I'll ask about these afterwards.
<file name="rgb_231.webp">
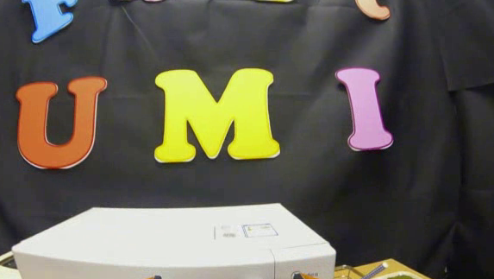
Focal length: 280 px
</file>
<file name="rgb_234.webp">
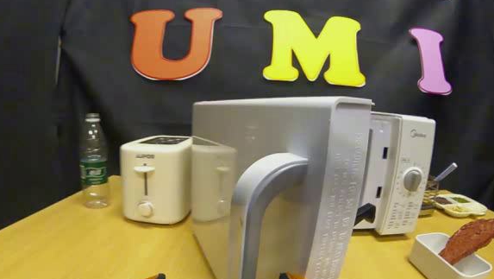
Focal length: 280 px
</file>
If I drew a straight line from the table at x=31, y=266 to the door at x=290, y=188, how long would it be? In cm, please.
35.4 cm.
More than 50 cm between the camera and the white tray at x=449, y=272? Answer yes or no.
No.
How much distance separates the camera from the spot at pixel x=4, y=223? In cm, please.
54.8 cm.
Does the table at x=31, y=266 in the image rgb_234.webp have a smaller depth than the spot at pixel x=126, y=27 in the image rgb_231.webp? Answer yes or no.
Yes.
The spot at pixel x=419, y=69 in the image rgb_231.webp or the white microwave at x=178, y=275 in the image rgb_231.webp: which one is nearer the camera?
The white microwave at x=178, y=275 in the image rgb_231.webp.
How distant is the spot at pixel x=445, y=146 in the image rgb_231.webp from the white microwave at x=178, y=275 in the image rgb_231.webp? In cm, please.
92.2 cm.
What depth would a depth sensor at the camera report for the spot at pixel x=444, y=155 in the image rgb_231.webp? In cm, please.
76.1 cm.
